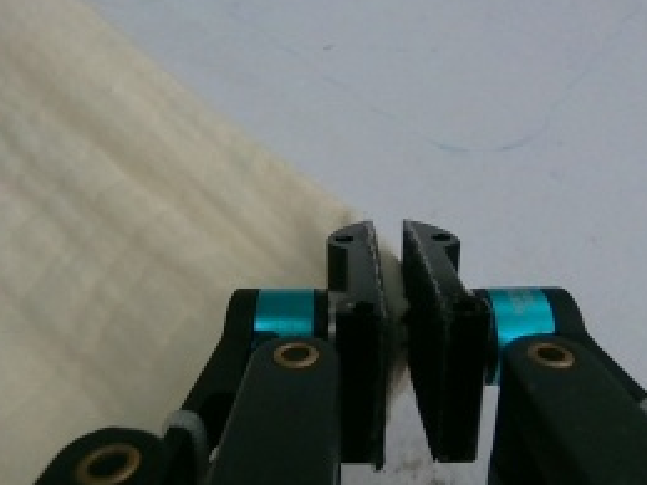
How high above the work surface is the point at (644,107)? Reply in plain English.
Its height is 0 millimeters.
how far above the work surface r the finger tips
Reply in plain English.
I'd estimate 25 millimeters.
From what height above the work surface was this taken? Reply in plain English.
The camera is at 121 millimeters.
